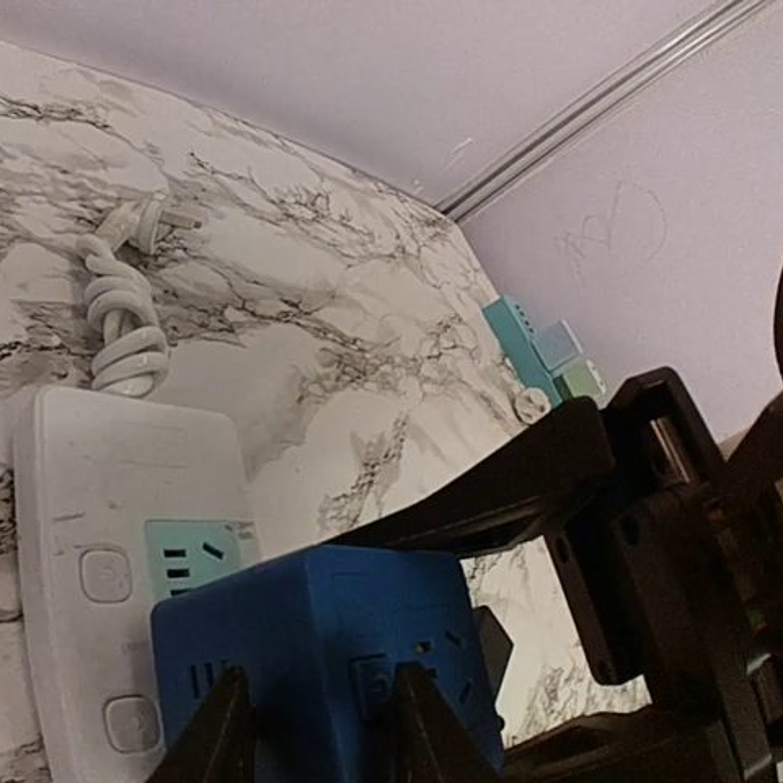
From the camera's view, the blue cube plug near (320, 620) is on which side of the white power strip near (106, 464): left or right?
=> right
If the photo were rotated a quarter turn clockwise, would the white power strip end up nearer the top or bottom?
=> top
